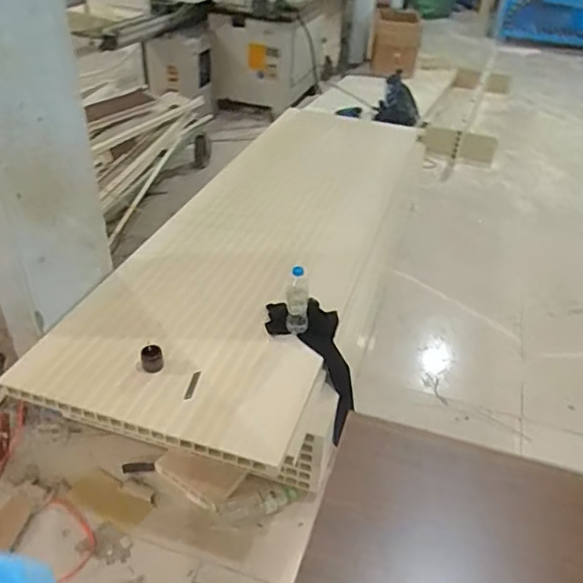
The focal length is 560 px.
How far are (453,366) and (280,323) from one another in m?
0.862

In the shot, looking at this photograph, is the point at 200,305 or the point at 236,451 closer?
the point at 236,451

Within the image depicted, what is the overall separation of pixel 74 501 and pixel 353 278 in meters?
1.128

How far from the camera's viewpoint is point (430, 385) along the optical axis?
209.2cm

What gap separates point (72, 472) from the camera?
5.847 ft

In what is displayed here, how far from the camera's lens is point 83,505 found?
1.591 metres

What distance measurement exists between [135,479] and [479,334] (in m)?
1.486

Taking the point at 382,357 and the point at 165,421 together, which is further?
the point at 382,357

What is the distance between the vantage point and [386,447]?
551mm

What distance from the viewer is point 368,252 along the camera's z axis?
6.981 ft

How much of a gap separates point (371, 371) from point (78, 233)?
1162 mm

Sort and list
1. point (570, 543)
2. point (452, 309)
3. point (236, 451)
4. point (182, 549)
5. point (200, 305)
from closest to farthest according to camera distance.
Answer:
1. point (570, 543)
2. point (236, 451)
3. point (182, 549)
4. point (200, 305)
5. point (452, 309)

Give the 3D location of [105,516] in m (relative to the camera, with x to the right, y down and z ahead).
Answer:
(-0.524, 0.633, 1.575)

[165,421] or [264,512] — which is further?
[264,512]

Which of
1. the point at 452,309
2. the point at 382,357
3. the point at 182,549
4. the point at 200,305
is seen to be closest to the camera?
the point at 182,549

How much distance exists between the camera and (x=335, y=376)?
66.37 inches

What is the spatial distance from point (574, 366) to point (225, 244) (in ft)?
4.762

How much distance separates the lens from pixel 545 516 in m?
0.500

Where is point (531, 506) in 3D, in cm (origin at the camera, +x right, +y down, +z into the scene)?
(21.9, 19.6, 50.6)

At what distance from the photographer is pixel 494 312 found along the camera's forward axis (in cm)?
244.2

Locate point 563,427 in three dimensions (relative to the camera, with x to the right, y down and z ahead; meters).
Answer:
(0.971, 0.486, 1.986)

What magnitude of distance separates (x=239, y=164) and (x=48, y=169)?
1.191 meters

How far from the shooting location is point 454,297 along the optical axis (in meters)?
2.504
